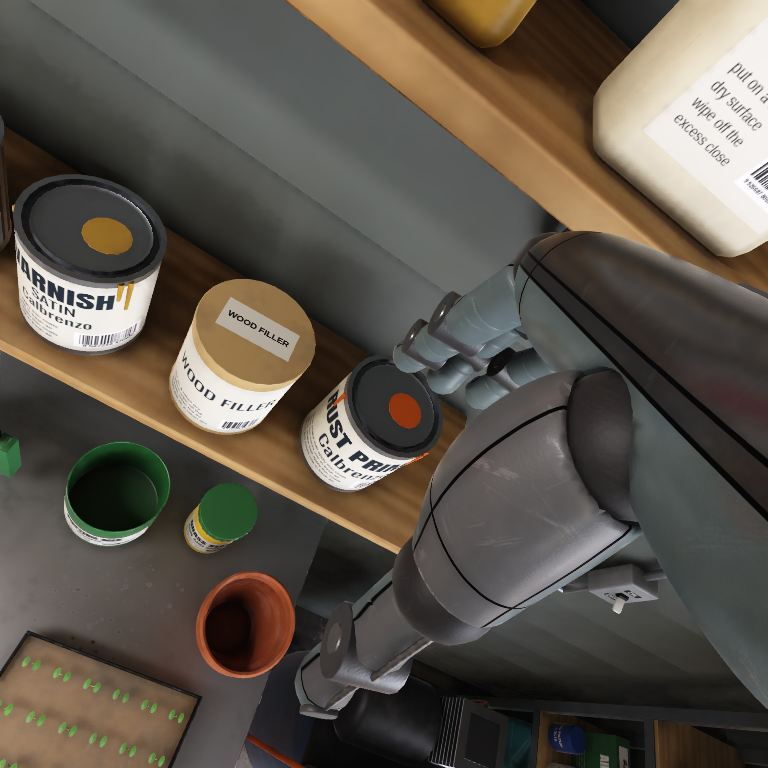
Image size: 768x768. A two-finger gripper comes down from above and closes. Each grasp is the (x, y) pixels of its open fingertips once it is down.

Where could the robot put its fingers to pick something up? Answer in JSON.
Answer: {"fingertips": [[99, 552], [103, 517]]}

